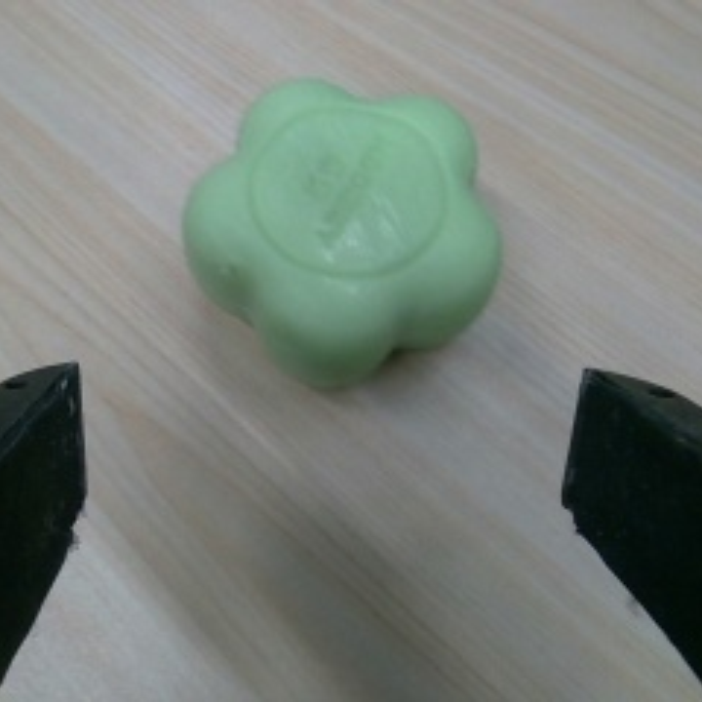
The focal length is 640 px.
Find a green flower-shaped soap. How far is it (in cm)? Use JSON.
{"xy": [343, 241], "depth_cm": 12.0}
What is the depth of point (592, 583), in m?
0.135
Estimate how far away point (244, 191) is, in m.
0.125
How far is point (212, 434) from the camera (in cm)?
14.6
